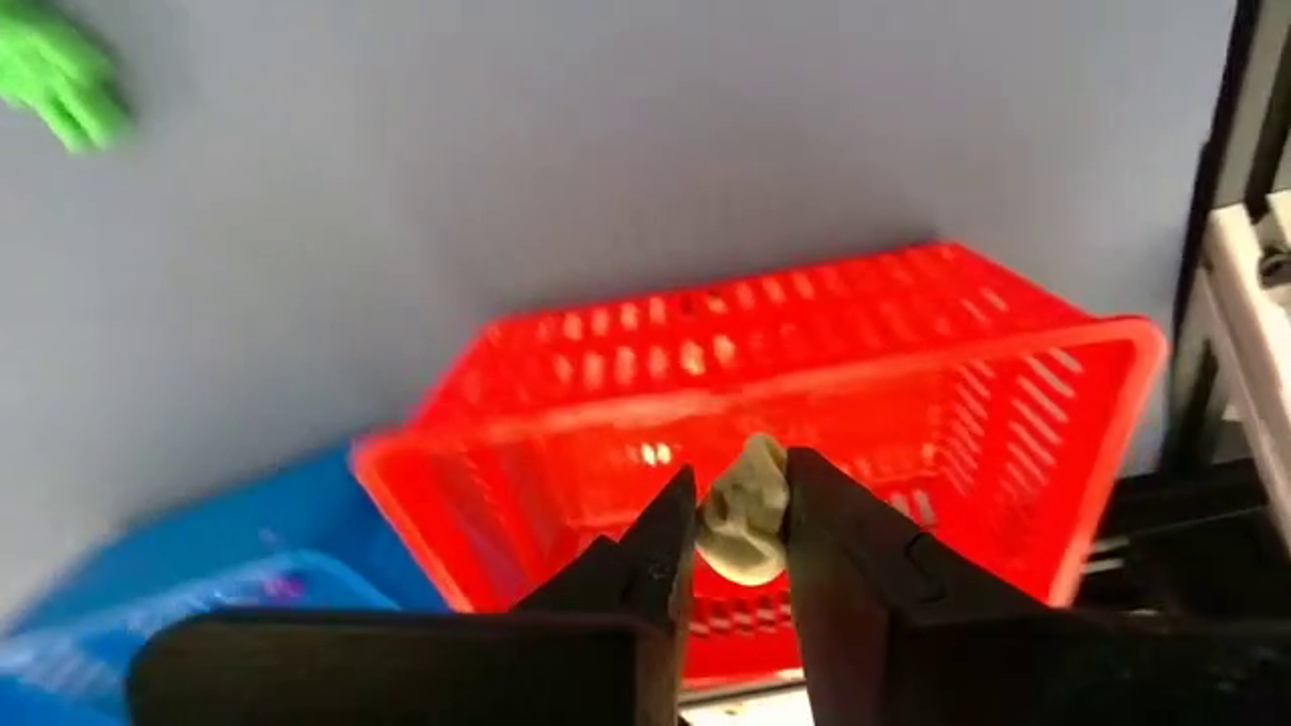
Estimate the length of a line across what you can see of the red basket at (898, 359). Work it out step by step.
Real size ≈ 13.9 cm
Opposite edges: (400, 430), (1132, 423)
Size in pixels = √((1132 - 400)² + (430 - 423)²) = 732 px
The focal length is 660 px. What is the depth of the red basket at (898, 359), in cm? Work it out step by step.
Distance = focal length × real size / size in pixels = 660 × 13.9 / 732 = 12.5 cm
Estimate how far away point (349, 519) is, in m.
0.161
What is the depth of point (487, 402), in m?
0.134
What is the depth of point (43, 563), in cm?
24.3
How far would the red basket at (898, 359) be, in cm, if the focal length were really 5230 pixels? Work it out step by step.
Distance = focal length × real size / size in pixels = 5230 × 13.9 / 732 = 99.3 cm
